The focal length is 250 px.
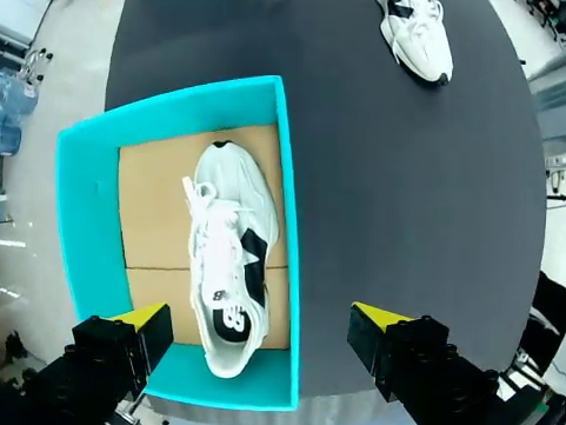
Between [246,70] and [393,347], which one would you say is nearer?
[393,347]

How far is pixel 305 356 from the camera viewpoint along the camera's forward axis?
0.375 meters

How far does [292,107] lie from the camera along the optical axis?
13.69 inches

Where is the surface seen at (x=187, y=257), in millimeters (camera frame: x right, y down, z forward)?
(-147, 70, 361)

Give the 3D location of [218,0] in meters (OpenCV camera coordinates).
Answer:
(-0.111, -0.404, 0.332)

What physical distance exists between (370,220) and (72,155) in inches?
17.42

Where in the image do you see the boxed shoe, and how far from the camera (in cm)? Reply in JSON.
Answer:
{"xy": [228, 266], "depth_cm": 26.3}

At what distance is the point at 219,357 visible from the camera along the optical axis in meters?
0.264

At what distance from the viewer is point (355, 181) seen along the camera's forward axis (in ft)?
1.161

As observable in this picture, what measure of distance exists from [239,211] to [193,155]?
0.139 m

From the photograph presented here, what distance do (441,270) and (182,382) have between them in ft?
1.473

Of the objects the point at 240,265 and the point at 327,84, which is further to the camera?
the point at 327,84

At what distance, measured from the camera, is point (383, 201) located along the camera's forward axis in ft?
1.166

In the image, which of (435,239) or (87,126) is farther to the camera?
(435,239)

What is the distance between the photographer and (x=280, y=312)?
36.3 centimetres

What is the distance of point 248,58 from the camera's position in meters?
0.342

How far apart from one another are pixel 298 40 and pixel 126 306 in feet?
1.775

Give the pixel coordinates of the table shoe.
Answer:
[417,12]

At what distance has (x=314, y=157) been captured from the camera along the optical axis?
35.2 centimetres
